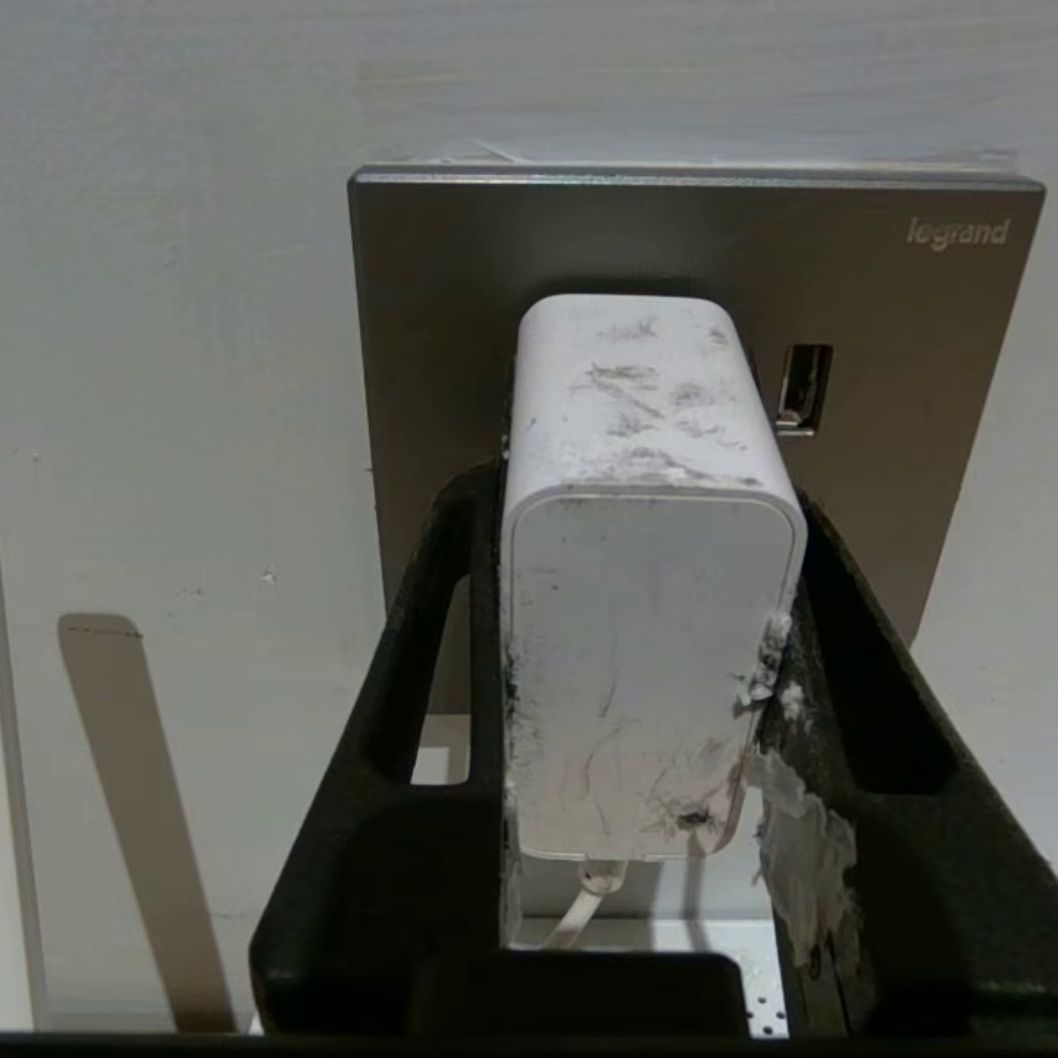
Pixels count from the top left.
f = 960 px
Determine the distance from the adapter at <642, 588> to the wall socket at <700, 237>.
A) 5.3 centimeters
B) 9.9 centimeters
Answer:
A)
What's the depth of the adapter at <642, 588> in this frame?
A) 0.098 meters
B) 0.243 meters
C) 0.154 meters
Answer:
A)
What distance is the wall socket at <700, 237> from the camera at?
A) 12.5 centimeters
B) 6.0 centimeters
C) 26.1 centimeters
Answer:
A)
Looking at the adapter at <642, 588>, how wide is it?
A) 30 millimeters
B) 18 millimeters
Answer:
A)
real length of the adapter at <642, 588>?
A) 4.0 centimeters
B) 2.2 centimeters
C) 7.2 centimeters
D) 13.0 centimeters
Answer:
C)
